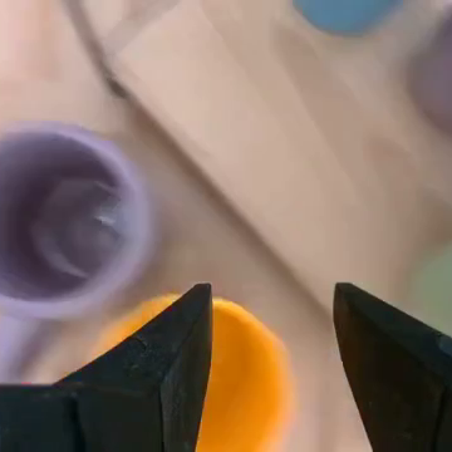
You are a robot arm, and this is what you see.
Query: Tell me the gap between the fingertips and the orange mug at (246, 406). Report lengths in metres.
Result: 0.123 metres.
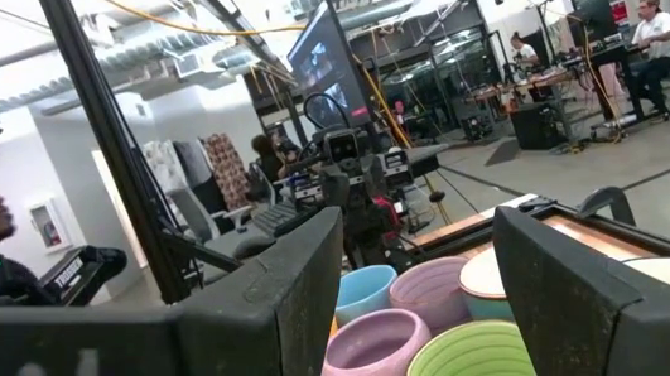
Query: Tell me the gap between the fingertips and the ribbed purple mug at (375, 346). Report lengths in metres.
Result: 0.274 metres.
